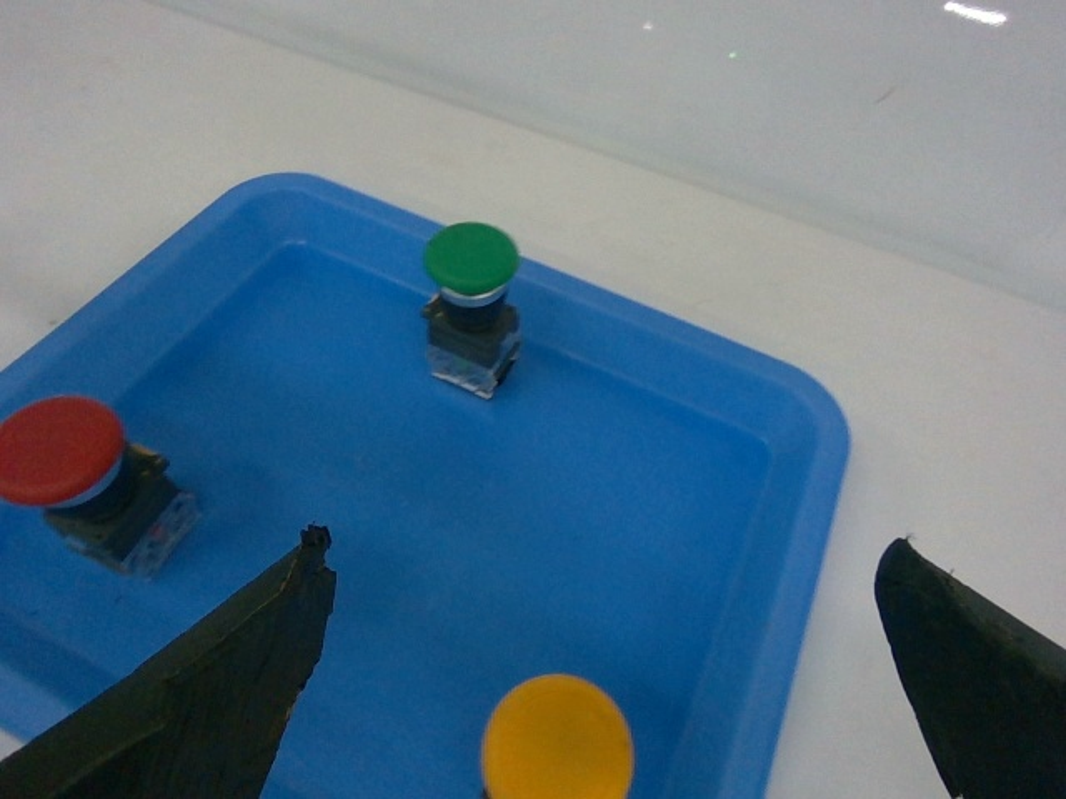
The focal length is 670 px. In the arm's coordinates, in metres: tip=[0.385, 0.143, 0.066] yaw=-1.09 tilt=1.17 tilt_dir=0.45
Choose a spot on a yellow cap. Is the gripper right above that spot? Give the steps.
Yellow cap: at (558, 739)
Going straight down, the gripper lands at: (560, 706)
Offset right in the picture ≈ -0.001 m
Offset up in the picture ≈ -0.008 m
Picture right, in the arm's axes = (cos(yaw), sin(yaw)) = (cos(-1.09), sin(-1.09)) = (0.462, -0.887)
Picture up, in the arm's axes = (-sin(yaw), cos(yaw)) = (0.887, 0.462)
Move = offset right * picture right + offset up * picture up = -0.001 * (0.462, -0.887) + (-0.008) * (0.887, 0.462) = (-0.008, -0.003) m
New position = tip + move = (0.385, 0.143) + (-0.008, -0.003) = (0.377, 0.140) m
Distance to move = sqrt((-0.008)^2 + (-0.003)^2) = 0.009 m
Lined up (within 0.02 m)? 0.009 < 0.02, so yes
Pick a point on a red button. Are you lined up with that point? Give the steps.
Red button: at (59, 451)
Going straight down, the gripper lands at: (560, 706)
Offset right in the picture ≈ -0.155 m
Offset up in the picture ≈ 0.068 m
Picture right, in the arm's axes = (cos(yaw), sin(yaw)) = (cos(-1.09), sin(-1.09)) = (0.462, -0.887)
Picture up, in the arm's axes = (-sin(yaw), cos(yaw)) = (0.887, 0.462)
Move = offset right * picture right + offset up * picture up = -0.155 * (0.462, -0.887) + 0.068 * (0.887, 0.462) = (-0.011, 0.169) m
New position = tip + move = (0.385, 0.143) + (-0.011, 0.169) = (0.374, 0.312) m
Distance to move = sqrt((-0.011)^2 + 0.169^2) = 0.169 m
Lined up (within 0.02 m)? 0.169 >= 0.02, so no
